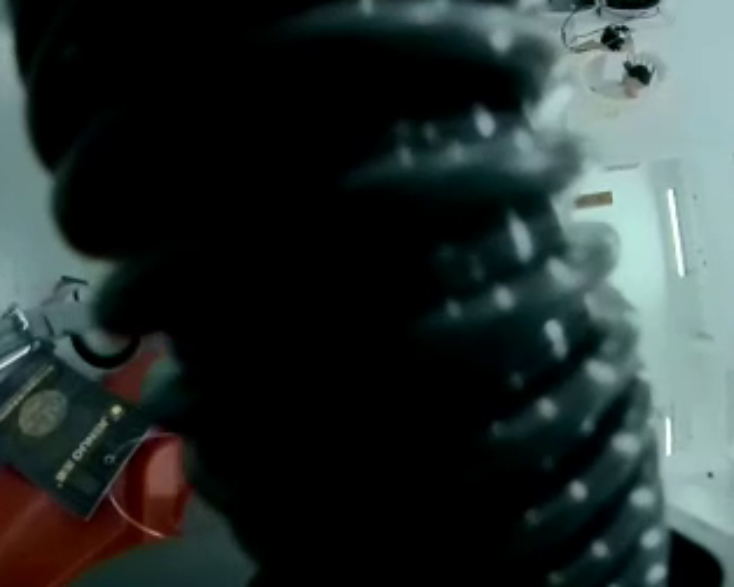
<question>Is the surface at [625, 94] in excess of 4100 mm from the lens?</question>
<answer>Nope.</answer>
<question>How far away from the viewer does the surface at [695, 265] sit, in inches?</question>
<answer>Roughly 130.7 in.</answer>
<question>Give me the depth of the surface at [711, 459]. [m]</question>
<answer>Looks like 0.982 m.</answer>
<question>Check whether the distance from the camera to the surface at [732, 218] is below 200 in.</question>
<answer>Yep.</answer>
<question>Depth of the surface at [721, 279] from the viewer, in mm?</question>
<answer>2763 mm from the camera.</answer>
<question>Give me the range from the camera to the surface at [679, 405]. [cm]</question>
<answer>364.3 cm from the camera.</answer>
